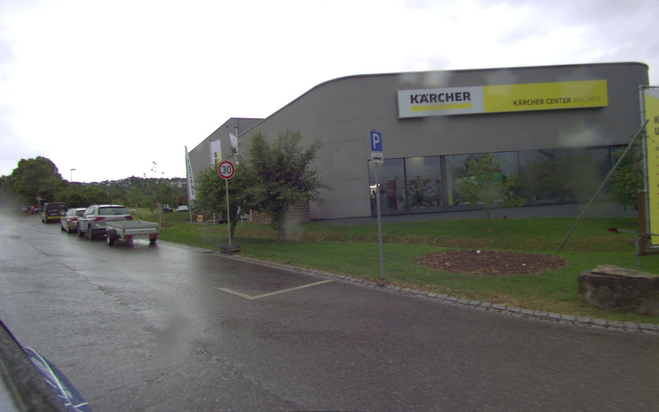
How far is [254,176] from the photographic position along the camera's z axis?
41.8ft

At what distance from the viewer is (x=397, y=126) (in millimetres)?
6805

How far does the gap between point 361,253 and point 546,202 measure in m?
14.9

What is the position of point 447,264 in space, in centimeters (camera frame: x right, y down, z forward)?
(294, 138, 816)

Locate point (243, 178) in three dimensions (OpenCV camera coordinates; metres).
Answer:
(-2.96, -0.96, 12.55)

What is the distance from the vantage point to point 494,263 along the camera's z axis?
8197 millimetres

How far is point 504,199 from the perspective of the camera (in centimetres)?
1470

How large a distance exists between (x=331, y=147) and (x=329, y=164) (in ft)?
3.00

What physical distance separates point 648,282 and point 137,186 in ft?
68.3

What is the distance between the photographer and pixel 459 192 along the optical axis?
14.8 metres

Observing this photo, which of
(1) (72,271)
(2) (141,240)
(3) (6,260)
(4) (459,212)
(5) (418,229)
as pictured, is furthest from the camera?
(4) (459,212)

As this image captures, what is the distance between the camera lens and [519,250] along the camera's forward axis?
10757 millimetres

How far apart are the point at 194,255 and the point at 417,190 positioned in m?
23.9

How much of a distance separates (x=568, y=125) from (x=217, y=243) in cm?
1992

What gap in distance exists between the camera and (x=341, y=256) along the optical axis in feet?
31.9

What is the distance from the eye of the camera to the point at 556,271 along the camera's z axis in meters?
7.18

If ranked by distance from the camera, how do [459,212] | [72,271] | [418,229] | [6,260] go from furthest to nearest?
[459,212] > [418,229] > [6,260] > [72,271]

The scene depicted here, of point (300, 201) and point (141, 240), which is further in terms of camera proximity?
point (141, 240)

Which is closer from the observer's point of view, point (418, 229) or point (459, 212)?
point (418, 229)

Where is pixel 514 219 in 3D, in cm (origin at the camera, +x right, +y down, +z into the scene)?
(1016, 75, 1828)

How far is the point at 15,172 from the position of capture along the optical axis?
7152 cm

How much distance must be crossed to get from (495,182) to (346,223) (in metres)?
7.83

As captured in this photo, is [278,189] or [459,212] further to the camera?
[459,212]
